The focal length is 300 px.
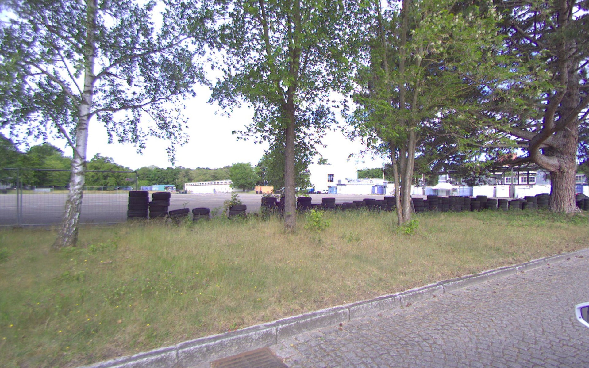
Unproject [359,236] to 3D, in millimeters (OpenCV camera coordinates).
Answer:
(1525, 1183, 7394)

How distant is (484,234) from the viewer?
25.7ft

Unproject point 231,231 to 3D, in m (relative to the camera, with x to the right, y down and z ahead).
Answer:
(-1.70, 1.13, 7.85)

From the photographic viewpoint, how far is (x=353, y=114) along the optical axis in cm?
675

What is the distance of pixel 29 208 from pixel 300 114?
724 inches

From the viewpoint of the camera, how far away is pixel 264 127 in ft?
26.4

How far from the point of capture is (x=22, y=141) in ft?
21.4

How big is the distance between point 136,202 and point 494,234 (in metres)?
10.9

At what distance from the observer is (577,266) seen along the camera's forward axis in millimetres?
6084

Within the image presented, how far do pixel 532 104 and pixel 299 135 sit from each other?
21.6ft

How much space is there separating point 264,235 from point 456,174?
19.3 m

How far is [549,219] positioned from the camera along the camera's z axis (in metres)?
11.6

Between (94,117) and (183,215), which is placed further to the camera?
(183,215)

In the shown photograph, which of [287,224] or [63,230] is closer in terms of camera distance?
[63,230]

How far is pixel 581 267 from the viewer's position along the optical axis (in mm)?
6044

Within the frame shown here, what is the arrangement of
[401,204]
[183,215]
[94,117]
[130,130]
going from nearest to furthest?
[94,117] < [130,130] < [401,204] < [183,215]

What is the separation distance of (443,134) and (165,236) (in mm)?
12986

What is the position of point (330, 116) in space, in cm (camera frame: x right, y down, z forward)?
(97, -188, 853)

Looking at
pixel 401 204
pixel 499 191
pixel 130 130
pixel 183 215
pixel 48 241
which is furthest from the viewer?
pixel 499 191

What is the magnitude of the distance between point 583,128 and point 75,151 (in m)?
26.6

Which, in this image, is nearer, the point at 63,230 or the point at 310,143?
the point at 63,230

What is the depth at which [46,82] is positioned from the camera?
252 inches

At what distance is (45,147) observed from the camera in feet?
23.3
